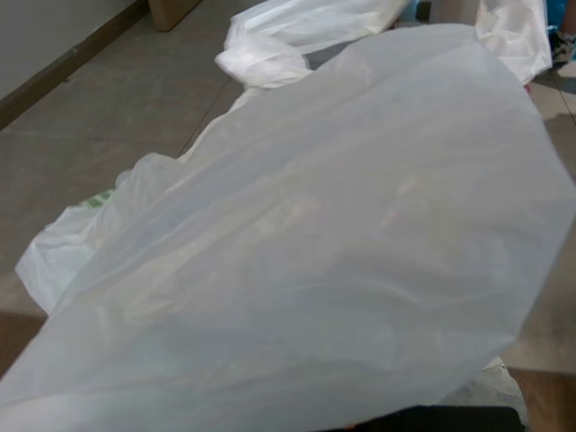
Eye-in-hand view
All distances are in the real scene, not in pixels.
- pixel (541, 400) to pixel (13, 295) straight line: 106 cm.
- pixel (41, 113) distance from viewpoint: 152 cm.
- distance from camera to pixel (105, 29): 189 cm.
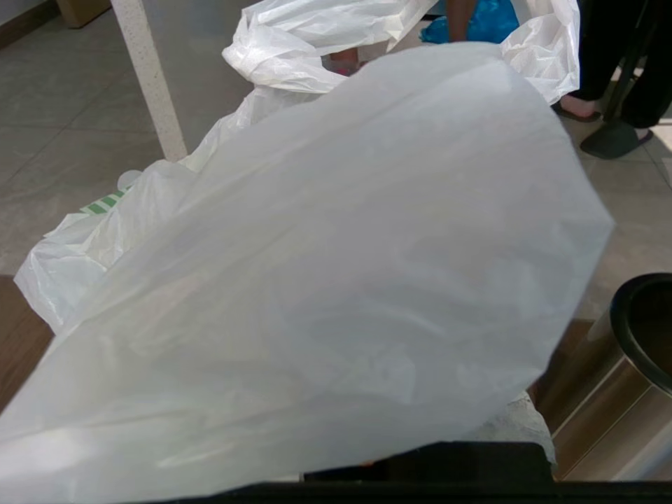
- pixel (670, 160) to pixel (26, 66) straight line: 230 cm.
- pixel (24, 328) distance from viewpoint: 92 cm.
- distance from camera to pixel (96, 127): 147 cm.
